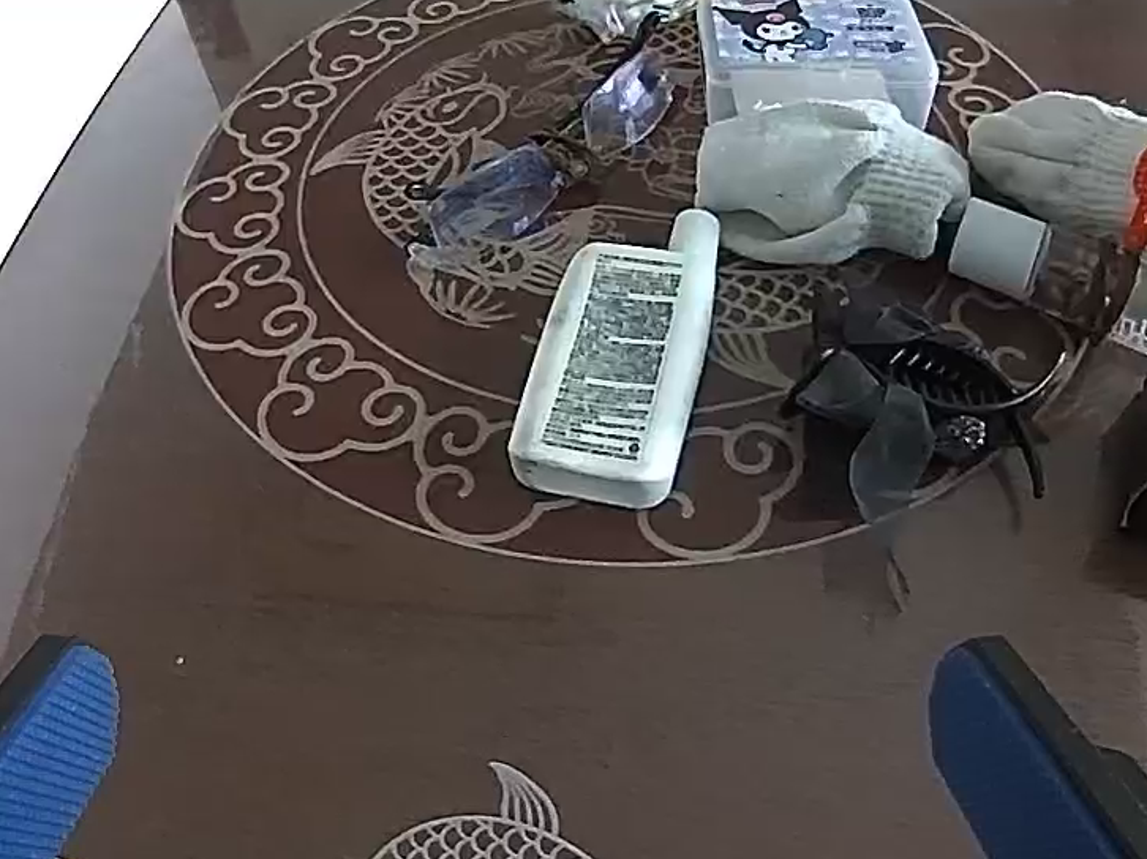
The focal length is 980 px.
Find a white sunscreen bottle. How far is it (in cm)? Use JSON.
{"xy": [623, 345], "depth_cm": 30.1}
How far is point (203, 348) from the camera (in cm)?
34.3
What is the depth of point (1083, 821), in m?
0.070
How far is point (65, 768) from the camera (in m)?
0.092
